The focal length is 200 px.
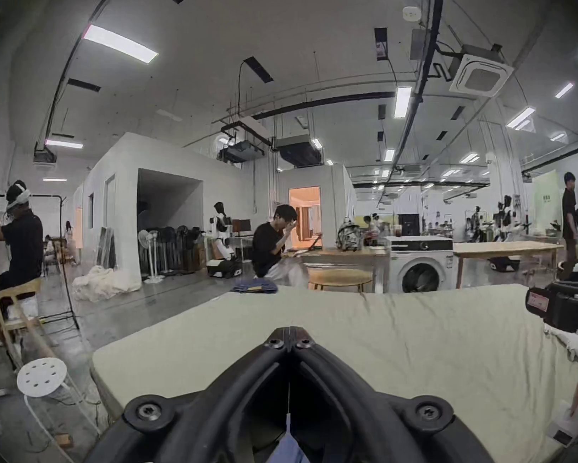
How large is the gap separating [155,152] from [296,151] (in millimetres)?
3837

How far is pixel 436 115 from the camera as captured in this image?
5.656m

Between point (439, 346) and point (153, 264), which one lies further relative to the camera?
point (153, 264)

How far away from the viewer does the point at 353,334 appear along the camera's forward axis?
2.163 feet

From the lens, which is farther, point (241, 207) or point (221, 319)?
point (241, 207)

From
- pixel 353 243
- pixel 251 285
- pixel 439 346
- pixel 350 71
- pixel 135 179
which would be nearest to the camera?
pixel 439 346

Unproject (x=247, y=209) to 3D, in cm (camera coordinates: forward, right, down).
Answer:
(676.1, -140.9, -76.6)

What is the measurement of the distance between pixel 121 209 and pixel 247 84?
4.807 m

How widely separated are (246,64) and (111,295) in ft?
19.677

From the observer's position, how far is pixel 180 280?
373.8 cm

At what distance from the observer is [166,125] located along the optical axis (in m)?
6.016

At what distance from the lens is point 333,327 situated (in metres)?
0.724

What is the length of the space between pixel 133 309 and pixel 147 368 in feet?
8.332

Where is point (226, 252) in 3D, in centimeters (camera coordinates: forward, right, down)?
(395.1, -126.4, 41.9)

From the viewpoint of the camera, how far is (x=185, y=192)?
525.2 centimetres

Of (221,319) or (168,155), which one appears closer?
(221,319)

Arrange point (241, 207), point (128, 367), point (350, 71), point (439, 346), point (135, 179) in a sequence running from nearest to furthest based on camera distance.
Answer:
point (128, 367)
point (439, 346)
point (135, 179)
point (350, 71)
point (241, 207)

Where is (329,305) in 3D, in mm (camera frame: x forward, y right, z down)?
(965, 204, 370)

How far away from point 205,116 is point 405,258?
25.304 feet

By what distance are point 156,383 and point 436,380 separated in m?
0.748

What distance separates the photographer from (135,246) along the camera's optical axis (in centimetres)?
323.8

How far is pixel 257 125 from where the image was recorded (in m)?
4.297

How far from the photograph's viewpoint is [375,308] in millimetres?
881
